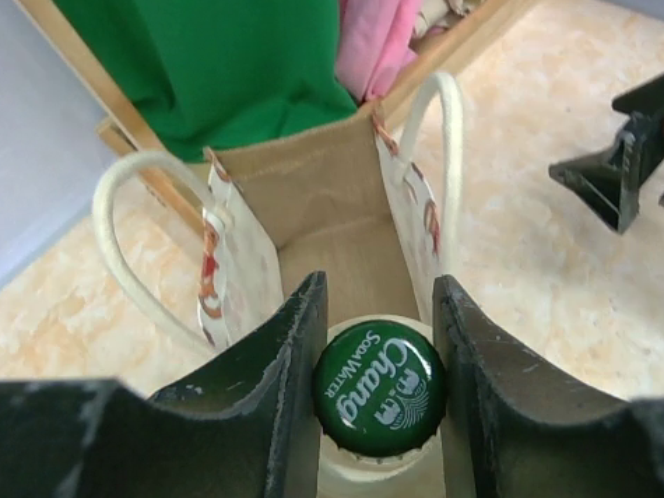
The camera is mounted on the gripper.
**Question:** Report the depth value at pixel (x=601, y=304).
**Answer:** approximately 43.5 cm

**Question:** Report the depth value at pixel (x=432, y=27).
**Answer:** approximately 58.7 cm

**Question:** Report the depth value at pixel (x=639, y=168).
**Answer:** approximately 32.3 cm

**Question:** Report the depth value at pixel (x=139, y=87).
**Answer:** approximately 54.5 cm

